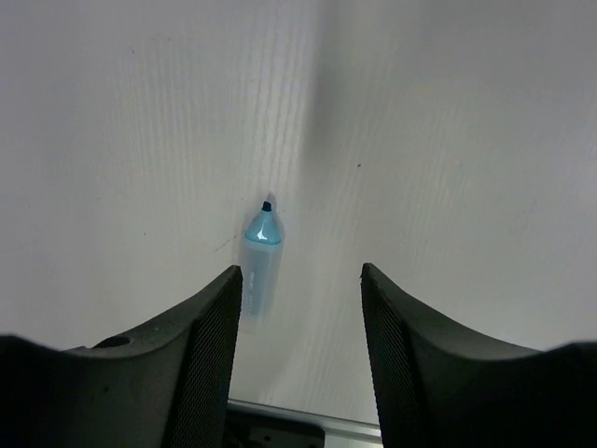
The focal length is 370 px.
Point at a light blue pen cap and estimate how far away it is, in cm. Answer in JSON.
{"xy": [262, 231], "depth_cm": 22.7}
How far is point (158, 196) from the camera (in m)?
0.236
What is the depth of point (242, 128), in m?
0.209
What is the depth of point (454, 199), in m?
0.214
